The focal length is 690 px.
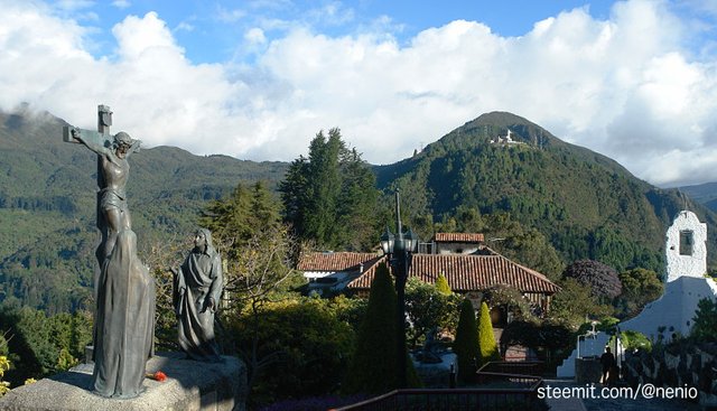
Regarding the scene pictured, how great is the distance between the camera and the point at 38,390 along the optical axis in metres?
6.65

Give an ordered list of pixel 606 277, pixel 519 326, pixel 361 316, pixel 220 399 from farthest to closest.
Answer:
pixel 606 277 > pixel 519 326 > pixel 361 316 > pixel 220 399

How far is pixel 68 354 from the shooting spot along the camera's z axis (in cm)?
2103

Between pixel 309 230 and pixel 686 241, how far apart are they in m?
33.5

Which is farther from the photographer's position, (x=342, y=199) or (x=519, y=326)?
(x=342, y=199)

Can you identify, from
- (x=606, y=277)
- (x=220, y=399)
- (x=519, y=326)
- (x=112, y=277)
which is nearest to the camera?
(x=112, y=277)

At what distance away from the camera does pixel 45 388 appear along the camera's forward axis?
668 centimetres

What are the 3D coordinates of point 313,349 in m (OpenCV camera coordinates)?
(-0.98, 3.12, 14.89)

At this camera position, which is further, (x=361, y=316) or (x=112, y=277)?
(x=361, y=316)

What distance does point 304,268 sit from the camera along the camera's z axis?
46.3 metres

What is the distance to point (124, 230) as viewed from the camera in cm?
655

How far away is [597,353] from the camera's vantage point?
20.6 meters

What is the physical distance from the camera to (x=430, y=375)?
15.5 metres

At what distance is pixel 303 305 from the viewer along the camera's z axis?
52.5 feet

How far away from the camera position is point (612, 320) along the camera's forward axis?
22594mm

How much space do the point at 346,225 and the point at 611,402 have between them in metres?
46.3

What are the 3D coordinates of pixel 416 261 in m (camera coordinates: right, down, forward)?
(3.15, 3.05, 37.66)

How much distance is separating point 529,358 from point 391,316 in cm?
1757

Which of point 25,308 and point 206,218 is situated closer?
point 25,308

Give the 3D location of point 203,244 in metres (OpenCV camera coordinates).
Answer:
(-1.96, 0.49, 8.72)

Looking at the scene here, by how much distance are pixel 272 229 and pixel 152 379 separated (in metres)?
27.6

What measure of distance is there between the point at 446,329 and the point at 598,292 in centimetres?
3027

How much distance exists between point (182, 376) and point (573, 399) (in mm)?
7389
